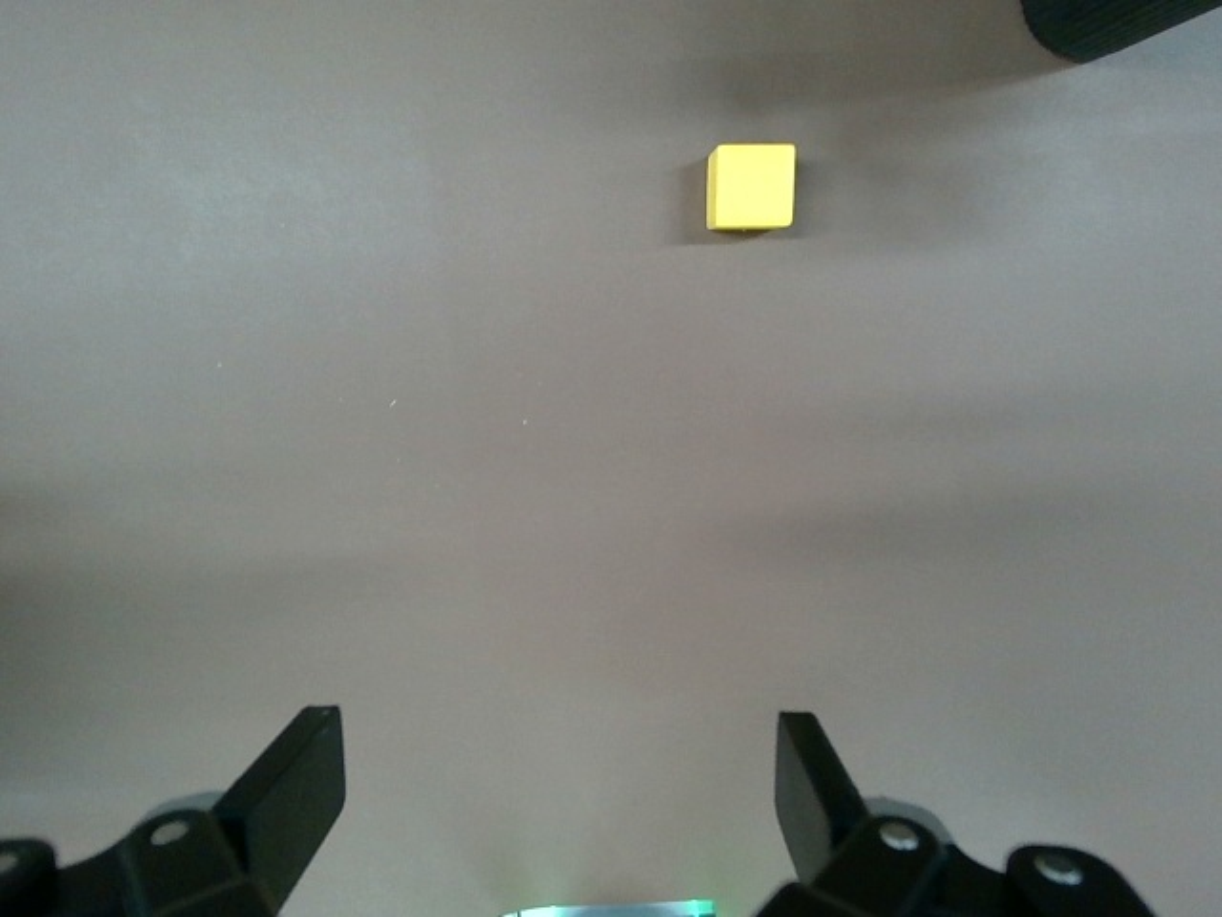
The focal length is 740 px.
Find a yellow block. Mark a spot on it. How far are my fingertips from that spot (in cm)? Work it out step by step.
Where the fingertips would meet: at (567, 730), depth ~ 16.4 cm
Yellow block: at (749, 172), depth ~ 46.7 cm
Ahead = object depth - fingertip depth = 46.7 - 16.4 = 30.3 cm
Right of the fingertips ~ 9.6 cm
Down from the fingertips ~ -24.3 cm
Distance = sqrt(ahead**2 + right**2 + down**2) = sqrt(30.3**2 + 9.6**2 + (-24.3)**2) = 40.0 cm
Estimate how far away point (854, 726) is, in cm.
61.4
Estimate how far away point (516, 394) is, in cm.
55.1
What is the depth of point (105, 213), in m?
0.522
